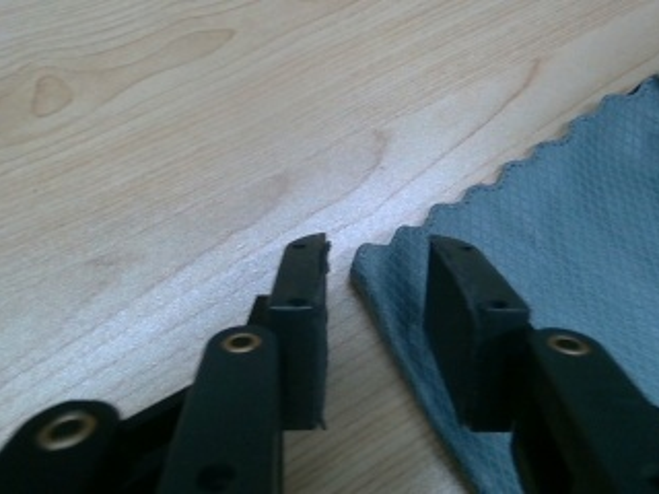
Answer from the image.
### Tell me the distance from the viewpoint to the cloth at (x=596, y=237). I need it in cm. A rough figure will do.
Around 13 cm.

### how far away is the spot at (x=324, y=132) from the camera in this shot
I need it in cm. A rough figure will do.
Around 13 cm.

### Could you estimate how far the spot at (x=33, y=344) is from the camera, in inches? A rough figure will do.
Around 4 in.

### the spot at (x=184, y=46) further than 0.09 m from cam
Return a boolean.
True

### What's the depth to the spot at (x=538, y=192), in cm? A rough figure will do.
Around 13 cm.

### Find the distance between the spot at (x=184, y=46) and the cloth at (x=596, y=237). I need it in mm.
Around 138 mm.

